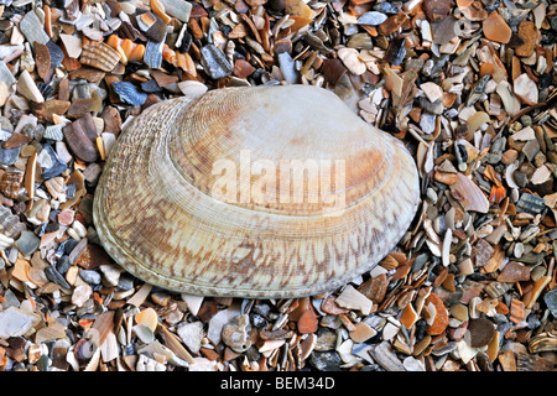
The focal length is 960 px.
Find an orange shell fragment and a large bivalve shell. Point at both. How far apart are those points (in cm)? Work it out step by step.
Orange shell fragment: at (126, 48), depth ≈ 15.1 cm
Large bivalve shell: at (241, 217), depth ≈ 14.0 cm
Gap in the image plane ≈ 3.2 cm
Depth gap = 15.1 − 14.0 = 1.1 cm
Distance = √(gap in the image plane² + depth gap²) = √(3.2² + 1.1²) = 3.4 cm
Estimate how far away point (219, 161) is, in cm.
14.0
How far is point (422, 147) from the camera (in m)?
0.156
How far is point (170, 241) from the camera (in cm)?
14.1
